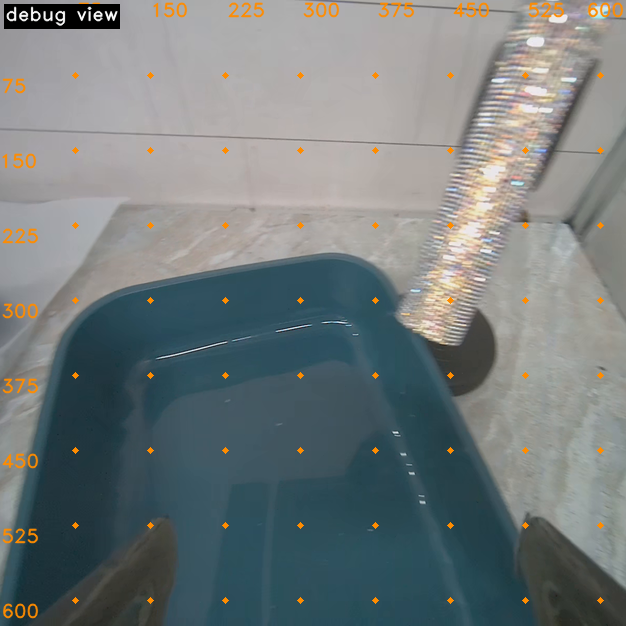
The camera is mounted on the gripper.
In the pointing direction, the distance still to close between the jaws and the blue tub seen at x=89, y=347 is 17 cm.
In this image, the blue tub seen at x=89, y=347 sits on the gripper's left.
